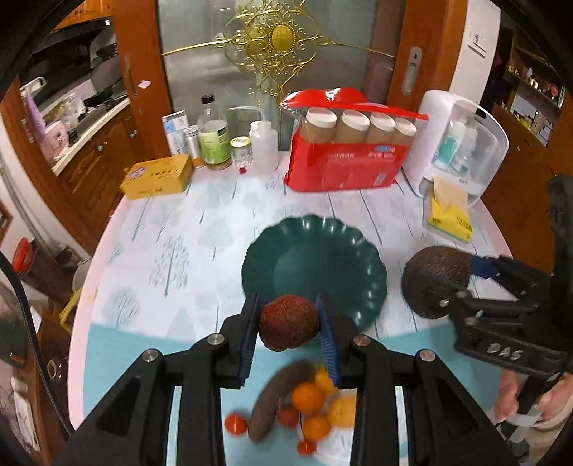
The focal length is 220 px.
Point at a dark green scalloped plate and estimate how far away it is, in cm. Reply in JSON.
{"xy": [308, 258], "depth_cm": 38.6}
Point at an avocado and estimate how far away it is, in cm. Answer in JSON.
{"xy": [442, 260], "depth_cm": 13.4}
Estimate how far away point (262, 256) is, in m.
0.375
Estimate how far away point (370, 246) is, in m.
0.382
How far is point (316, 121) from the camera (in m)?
0.334
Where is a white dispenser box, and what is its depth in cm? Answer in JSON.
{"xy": [462, 143], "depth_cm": 40.9}
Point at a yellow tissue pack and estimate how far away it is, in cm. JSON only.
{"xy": [449, 215], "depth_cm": 39.9}
